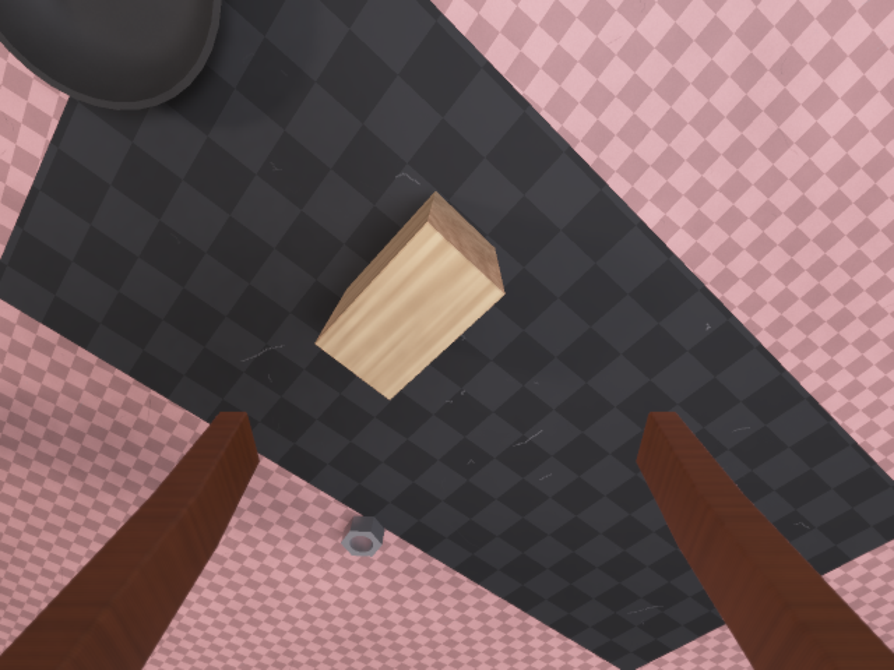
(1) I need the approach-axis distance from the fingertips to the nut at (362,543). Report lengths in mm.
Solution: 153 mm
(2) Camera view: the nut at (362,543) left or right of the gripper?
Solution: left
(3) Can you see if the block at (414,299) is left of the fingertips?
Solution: yes
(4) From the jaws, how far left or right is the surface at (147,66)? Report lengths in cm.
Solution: left by 13.1 cm
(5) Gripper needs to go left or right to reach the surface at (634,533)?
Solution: right
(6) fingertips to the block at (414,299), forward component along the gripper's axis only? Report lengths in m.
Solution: 0.100 m
